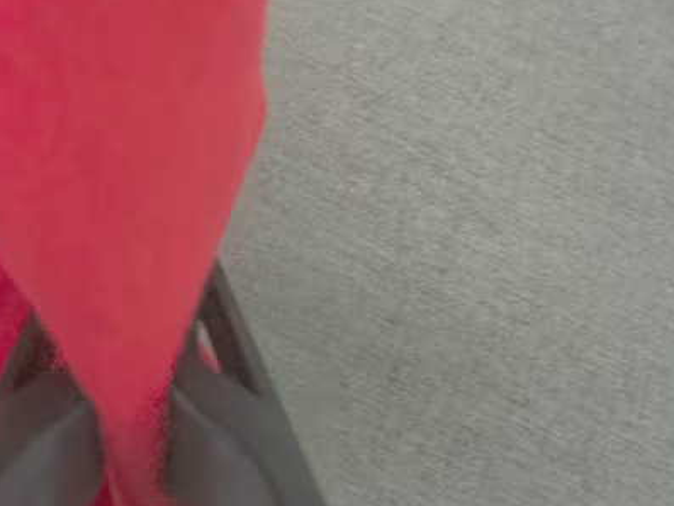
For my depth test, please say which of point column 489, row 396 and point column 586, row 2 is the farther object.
point column 586, row 2
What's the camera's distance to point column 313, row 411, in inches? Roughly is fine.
9
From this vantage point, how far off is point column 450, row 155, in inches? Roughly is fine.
10
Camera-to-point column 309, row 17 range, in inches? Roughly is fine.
10
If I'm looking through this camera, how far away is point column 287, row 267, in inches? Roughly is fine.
9
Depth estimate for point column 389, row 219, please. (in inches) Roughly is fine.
10
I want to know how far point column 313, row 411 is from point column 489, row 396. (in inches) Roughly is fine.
2
